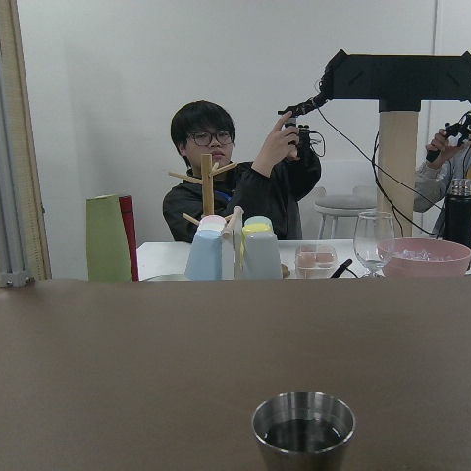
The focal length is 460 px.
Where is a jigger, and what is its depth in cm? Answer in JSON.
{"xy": [304, 429], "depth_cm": 23.0}
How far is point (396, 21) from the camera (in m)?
2.48
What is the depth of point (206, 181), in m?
1.03
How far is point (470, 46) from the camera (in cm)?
253.5
